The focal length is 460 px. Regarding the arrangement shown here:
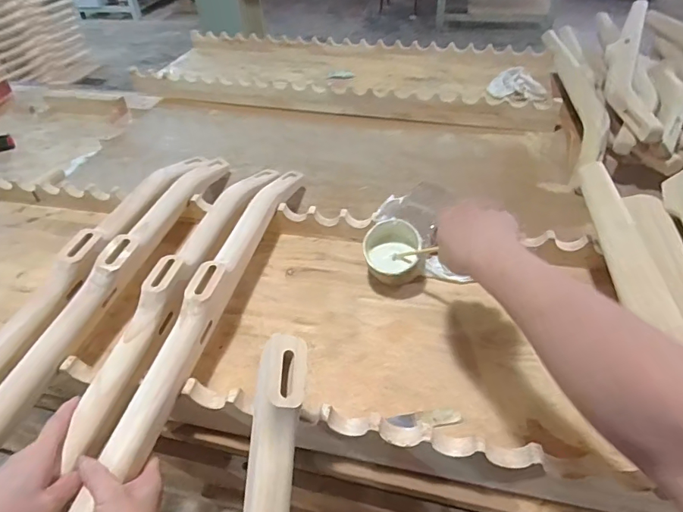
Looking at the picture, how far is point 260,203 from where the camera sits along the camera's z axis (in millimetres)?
680

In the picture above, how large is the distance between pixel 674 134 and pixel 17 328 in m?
1.006

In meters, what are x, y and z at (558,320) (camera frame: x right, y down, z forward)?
(0.158, 0.047, 0.339)

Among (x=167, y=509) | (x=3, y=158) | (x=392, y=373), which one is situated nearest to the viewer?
(x=392, y=373)

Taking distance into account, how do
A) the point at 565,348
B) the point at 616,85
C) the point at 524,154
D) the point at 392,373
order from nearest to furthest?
1. the point at 565,348
2. the point at 392,373
3. the point at 616,85
4. the point at 524,154

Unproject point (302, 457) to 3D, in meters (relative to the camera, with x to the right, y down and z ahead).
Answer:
(-0.042, 0.216, 0.488)

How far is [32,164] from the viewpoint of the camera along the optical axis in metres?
1.282

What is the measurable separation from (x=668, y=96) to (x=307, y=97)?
0.724m

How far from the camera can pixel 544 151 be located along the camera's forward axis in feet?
3.066

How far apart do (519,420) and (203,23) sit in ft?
6.898

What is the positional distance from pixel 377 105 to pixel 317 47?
384 mm

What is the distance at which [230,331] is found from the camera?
1.965 feet

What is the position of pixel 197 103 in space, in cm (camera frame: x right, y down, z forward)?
(-36.1, -38.3, 113.0)

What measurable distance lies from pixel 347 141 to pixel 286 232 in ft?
1.270

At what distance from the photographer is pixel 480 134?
0.993 meters

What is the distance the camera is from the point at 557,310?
1.117ft

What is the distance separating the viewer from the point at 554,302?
344mm

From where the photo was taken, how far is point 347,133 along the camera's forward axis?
3.483 ft

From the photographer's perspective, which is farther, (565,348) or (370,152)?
(370,152)

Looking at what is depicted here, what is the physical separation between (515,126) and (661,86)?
260mm

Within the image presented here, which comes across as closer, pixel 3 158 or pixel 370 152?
pixel 370 152

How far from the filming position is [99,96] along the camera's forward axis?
1.418 meters
